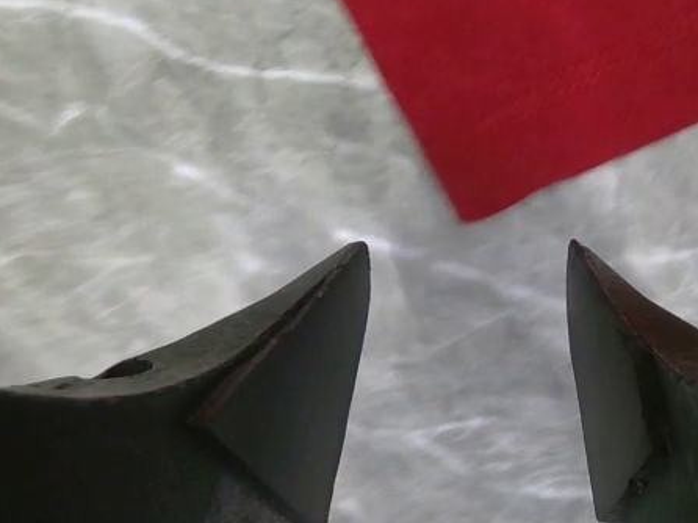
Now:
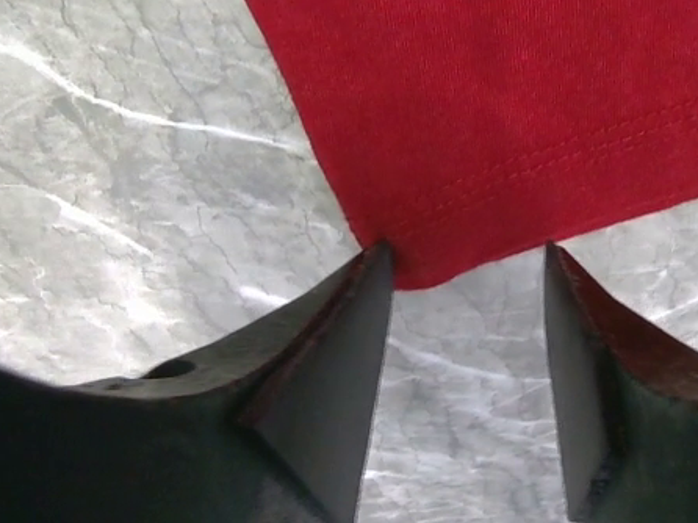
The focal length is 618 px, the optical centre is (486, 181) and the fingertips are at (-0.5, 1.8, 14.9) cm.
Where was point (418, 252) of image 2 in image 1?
[486, 178]
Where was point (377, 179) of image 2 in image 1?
[442, 102]
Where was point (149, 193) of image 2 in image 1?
[244, 143]
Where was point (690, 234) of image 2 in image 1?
out of view
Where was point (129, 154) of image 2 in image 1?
[223, 107]
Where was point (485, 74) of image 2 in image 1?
out of view
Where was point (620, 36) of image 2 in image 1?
out of view
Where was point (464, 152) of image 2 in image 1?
[521, 66]
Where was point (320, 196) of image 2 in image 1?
[394, 130]
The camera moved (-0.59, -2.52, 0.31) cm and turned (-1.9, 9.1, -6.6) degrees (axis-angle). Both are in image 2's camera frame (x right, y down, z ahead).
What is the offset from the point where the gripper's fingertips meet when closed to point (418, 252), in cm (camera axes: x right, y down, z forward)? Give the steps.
In image 1: (486, 178)
Lens distortion: small
Corrected for the turn = (486, 178) rotated by (1.9, -9.1, 6.6) degrees = (389, 152)
Shift in y = 152 - 252 = -100 px
Pixels from centre = 152 - 181 = -29 px
Depth = (focal length * move down - pixels from centre * move ahead) / shift = (618 * (-2.52) - (-29) * 0.31) / (-100) = (-1557.36 - (-8.99)) / (-100) = -1548.37 / (-100) = 15.5 cm
Right of the camera = (x - centre x) * depth / focal length = (418 - 486) * 15.5 / 618 = -1.7 cm
Down from the camera = (y - centre y) * depth / focal length = (252 - 181) * 15.5 / 618 = 1.8 cm
Offset = (right, down, depth) - fingertips = (-1.7, 1.8, 15.5) - (-0.5, 1.8, 14.9) = (-1.2, 0.0, 0.6) cm
Between the fingers? yes
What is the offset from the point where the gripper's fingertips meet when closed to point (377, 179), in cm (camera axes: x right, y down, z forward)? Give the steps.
In image 1: (442, 102)
Lens distortion: small
Corrected for the turn = (442, 102) rotated by (1.9, -9.1, 6.6) degrees = (352, 69)
Shift in y = 69 - 179 = -110 px
Pixels from centre = 69 - 181 = -112 px
Depth = (focal length * move down - pixels from centre * move ahead) / shift = (618 * (-2.52) - (-112) * 0.31) / (-110) = (-1557.36 - (-34.72)) / (-110) = -1522.64 / (-110) = 13.8 cm
Right of the camera = (x - centre x) * depth / focal length = (377 - 486) * 13.8 / 618 = -2.4 cm
Down from the camera = (y - centre y) * depth / focal length = (179 - 181) * 13.8 / 618 = 0.0 cm
Offset = (right, down, depth) - fingertips = (-2.4, 0.0, 13.8) - (-0.5, 1.8, 14.9) = (-1.9, -1.8, -1.1) cm
Between the fingers? no
